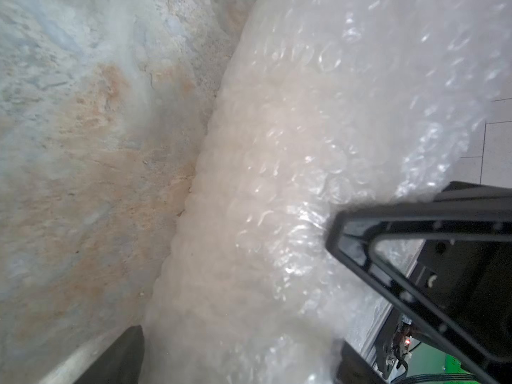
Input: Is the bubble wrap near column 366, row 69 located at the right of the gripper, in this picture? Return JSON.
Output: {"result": true}
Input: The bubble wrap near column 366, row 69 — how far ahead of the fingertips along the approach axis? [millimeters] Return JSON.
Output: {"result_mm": 21}
